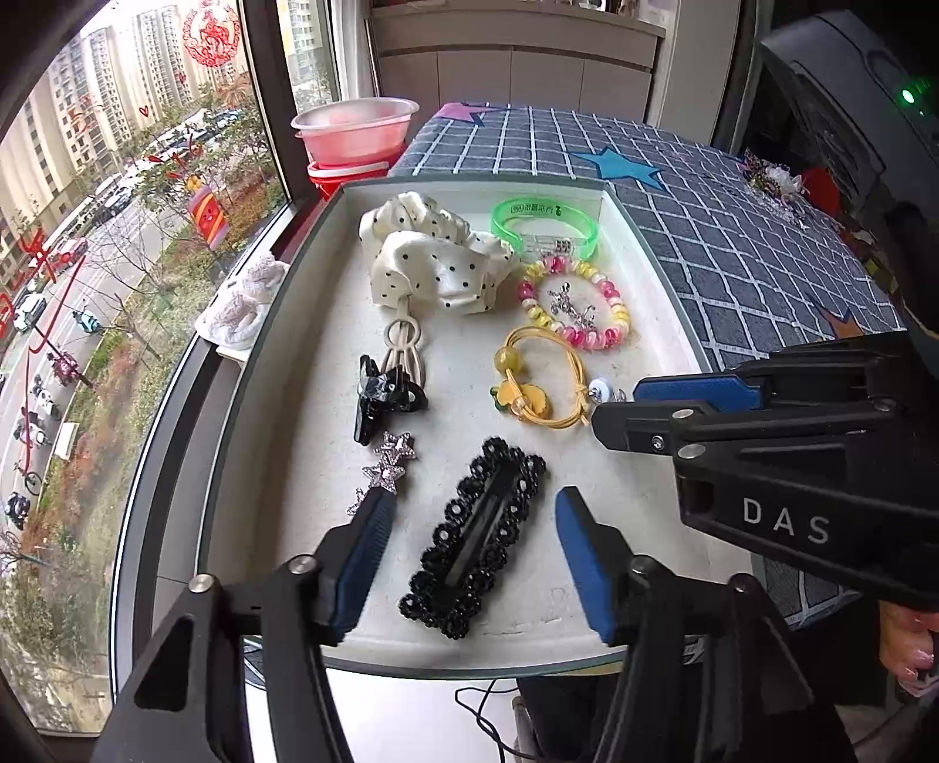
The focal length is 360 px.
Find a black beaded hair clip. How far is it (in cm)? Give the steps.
Position in the image: (480, 523)
Edges: (443, 522), (506, 553)
Apparent span = sqrt((506 - 443)^2 + (553 - 522)^2) = 70 px
Real span: about 2.6 cm
Distance from the camera = focal length * real span / apparent span = 360 * 2.6 / 70 = 13.4 cm
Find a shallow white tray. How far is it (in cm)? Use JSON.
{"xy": [288, 459], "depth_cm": 15.2}
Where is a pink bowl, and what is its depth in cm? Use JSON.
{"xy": [360, 131], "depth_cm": 76.7}
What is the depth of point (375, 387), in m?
0.151
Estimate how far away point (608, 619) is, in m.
0.063
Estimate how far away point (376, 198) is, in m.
0.242
